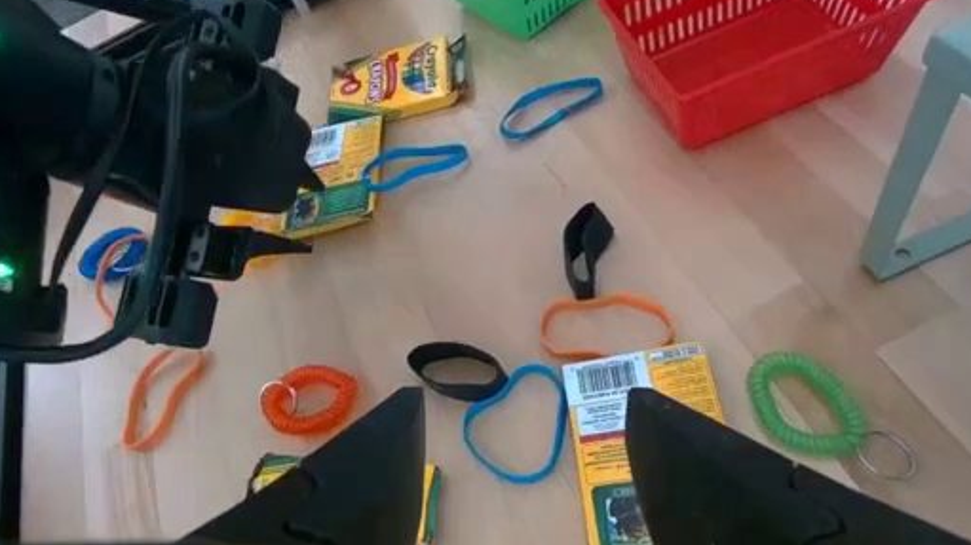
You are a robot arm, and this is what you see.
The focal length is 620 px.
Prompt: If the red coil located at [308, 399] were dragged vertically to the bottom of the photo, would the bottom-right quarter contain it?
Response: No

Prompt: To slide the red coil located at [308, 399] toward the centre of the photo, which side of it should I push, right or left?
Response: Left

